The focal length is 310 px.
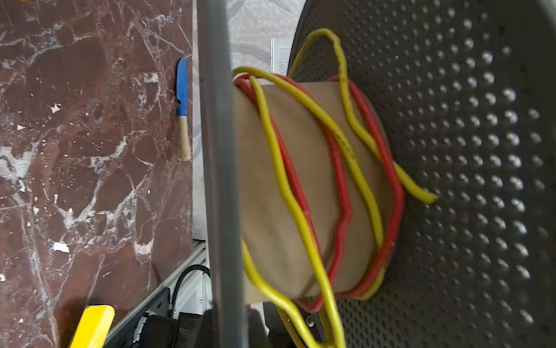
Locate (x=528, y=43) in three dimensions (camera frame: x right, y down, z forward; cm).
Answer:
(5.5, -2.8, 7.7)

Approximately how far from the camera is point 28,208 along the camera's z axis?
1.020 ft

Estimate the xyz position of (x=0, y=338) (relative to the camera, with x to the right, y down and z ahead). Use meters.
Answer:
(-0.279, 0.155, 0.293)

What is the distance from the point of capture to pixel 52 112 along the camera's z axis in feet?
1.087

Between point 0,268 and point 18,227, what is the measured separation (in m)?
0.039

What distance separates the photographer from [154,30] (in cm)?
54.2

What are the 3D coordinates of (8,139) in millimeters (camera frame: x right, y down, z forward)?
(-274, -32, 283)

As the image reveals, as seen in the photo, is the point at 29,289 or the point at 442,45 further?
the point at 29,289

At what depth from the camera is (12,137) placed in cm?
28.7

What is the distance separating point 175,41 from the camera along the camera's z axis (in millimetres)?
622

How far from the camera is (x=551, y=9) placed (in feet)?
0.238

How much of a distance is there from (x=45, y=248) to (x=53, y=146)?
111 mm

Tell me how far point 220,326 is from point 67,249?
16.00 inches

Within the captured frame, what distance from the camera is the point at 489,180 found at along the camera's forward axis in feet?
0.294

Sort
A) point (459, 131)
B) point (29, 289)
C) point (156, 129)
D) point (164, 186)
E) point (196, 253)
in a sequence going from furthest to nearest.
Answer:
1. point (196, 253)
2. point (164, 186)
3. point (156, 129)
4. point (29, 289)
5. point (459, 131)

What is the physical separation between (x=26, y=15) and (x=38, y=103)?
8.8 cm

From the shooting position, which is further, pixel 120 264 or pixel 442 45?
pixel 120 264

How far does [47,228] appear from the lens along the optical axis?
1.114ft

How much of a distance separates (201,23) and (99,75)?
0.435 m

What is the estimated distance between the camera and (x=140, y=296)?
0.549 m

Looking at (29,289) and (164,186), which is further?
(164,186)

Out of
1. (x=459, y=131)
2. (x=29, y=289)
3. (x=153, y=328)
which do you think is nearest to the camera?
(x=459, y=131)

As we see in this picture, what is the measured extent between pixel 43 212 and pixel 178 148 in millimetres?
349
